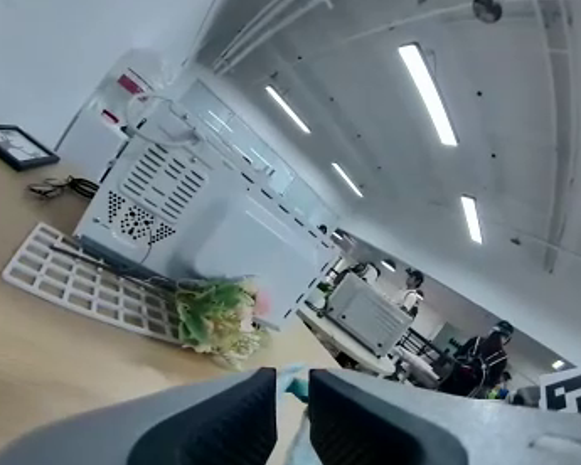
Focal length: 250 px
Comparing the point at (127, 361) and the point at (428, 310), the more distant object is the point at (428, 310).
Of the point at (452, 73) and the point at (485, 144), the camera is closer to the point at (452, 73).
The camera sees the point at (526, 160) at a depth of 255 cm.
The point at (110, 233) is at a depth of 33 cm.
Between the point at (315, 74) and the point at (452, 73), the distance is 265 cm.
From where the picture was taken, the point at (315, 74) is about 441 cm away.
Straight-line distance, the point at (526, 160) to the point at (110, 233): 412 cm.
